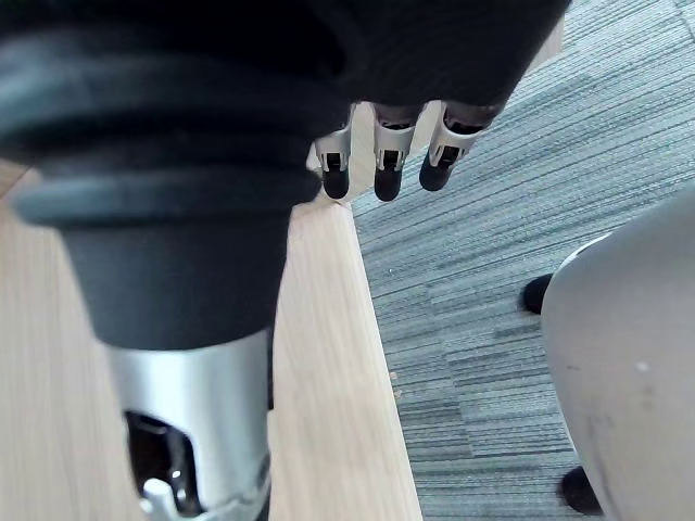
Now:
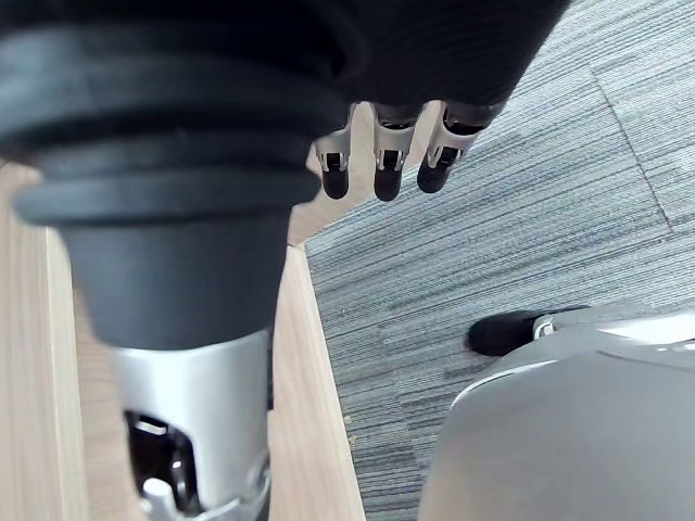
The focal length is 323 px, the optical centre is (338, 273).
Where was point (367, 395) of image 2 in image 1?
[413, 353]
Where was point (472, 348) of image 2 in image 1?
[526, 308]
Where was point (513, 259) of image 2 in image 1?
[576, 214]
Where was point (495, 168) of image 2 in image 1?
[561, 115]
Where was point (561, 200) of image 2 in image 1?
[635, 148]
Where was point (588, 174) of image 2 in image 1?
[666, 118]
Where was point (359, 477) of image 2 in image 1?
[405, 428]
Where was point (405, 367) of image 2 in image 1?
[453, 326]
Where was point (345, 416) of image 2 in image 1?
[391, 371]
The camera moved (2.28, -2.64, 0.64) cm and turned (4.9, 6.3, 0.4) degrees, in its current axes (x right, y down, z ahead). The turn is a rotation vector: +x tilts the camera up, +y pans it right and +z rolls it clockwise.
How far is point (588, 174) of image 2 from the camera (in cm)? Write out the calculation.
Match in image 1: (666, 118)
Lens distortion: too large to triangulate
Depth by eye ≈ 51.5 cm
